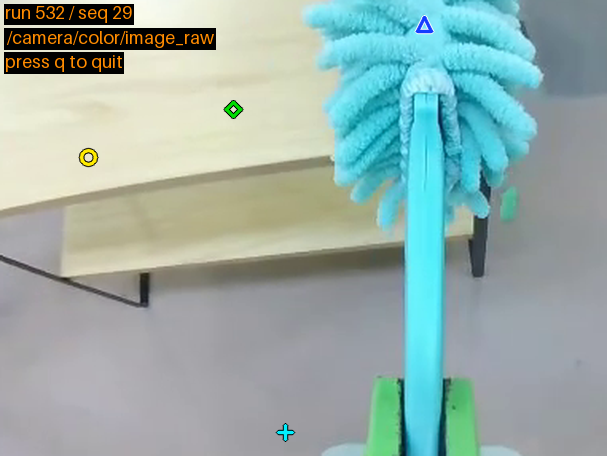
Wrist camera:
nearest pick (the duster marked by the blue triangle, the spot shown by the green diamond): The duster marked by the blue triangle.
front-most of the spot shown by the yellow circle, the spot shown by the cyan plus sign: The spot shown by the yellow circle.
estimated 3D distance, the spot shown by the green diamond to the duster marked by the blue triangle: 0.191 m.
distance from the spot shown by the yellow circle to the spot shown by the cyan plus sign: 0.394 m.
